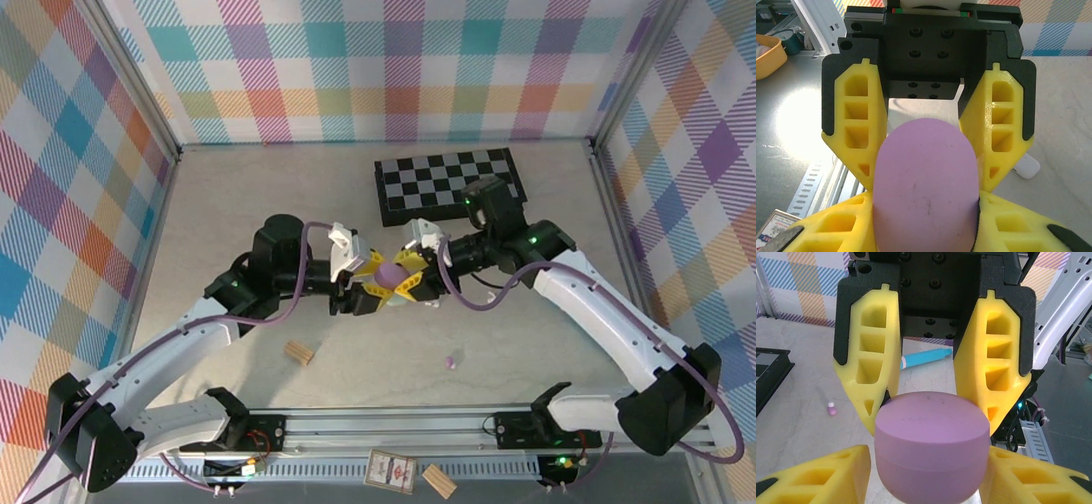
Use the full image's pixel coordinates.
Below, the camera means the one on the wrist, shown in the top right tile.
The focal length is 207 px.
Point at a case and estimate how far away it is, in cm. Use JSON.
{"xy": [926, 183], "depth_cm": 7.6}
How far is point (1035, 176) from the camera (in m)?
0.39
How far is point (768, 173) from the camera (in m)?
0.42
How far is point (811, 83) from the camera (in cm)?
60.7
